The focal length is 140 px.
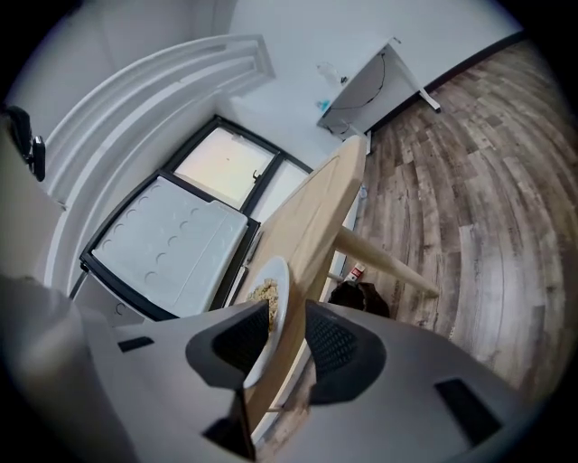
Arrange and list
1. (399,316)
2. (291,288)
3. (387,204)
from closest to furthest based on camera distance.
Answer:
(291,288) → (399,316) → (387,204)

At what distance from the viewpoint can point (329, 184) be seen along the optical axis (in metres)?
0.17

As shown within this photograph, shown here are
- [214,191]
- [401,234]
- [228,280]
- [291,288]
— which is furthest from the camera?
[214,191]

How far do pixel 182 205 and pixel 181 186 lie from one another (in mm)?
80

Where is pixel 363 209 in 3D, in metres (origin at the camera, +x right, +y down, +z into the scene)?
(0.693, -0.233, 1.157)

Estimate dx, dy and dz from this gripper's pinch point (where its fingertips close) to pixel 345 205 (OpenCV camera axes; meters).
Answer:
(0.062, -0.081, 0.017)

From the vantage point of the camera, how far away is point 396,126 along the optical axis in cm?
110.6

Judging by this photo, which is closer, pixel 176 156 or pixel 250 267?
pixel 250 267

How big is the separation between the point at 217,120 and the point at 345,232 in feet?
5.78

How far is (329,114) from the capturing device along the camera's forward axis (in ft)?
4.21

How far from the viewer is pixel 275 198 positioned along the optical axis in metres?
1.31

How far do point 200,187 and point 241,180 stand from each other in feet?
1.22

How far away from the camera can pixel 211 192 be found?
106.7 centimetres

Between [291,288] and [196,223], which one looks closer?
[291,288]

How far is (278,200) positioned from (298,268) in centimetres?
124.7

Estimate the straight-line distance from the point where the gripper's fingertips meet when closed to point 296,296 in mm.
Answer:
24

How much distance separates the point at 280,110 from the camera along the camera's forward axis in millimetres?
1180

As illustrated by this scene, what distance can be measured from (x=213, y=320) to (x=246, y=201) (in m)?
1.20

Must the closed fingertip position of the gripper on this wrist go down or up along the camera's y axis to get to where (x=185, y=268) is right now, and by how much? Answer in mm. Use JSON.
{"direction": "down", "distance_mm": 38}

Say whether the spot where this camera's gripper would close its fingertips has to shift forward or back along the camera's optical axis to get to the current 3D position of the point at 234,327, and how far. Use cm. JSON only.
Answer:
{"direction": "back", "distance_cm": 4.1}

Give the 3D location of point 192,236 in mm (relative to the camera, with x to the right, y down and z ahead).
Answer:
(-288, 6, 362)

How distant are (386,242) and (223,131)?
184.4 centimetres

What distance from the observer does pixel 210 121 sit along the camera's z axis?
1097mm

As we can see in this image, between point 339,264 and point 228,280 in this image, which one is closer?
point 228,280

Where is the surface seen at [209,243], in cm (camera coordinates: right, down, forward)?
(-23.6, 2.7, 37.6)

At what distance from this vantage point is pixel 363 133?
1.48 m

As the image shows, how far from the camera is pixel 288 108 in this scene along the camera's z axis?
1.24 meters
